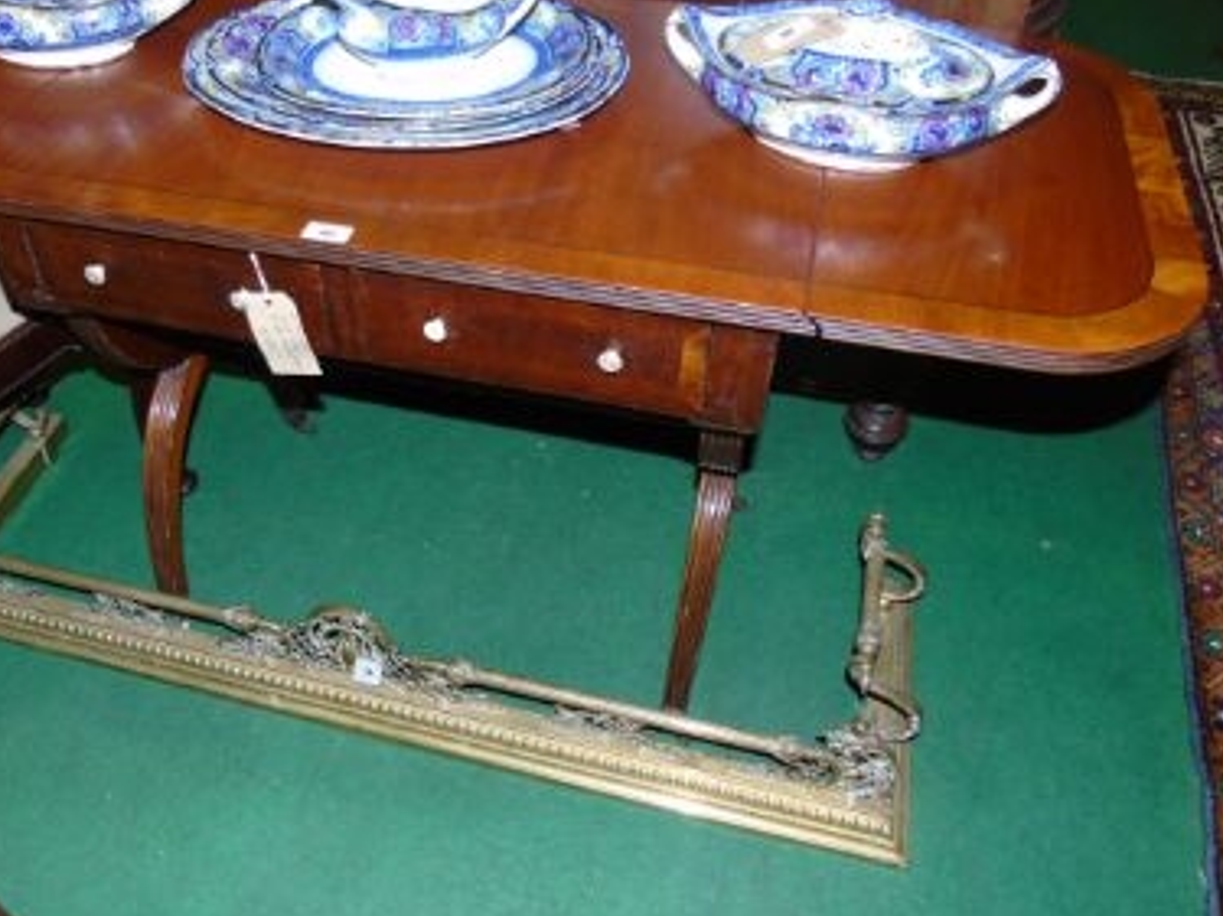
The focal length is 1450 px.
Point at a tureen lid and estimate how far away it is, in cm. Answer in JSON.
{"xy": [852, 53], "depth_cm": 126.7}
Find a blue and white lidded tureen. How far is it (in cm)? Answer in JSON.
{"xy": [859, 79], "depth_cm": 124.5}
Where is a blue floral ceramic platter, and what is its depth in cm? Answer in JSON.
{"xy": [399, 118], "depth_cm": 132.5}
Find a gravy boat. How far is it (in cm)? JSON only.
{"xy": [425, 4], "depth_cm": 135.7}
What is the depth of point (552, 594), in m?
1.899
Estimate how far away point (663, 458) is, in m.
2.094
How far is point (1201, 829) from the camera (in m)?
1.597
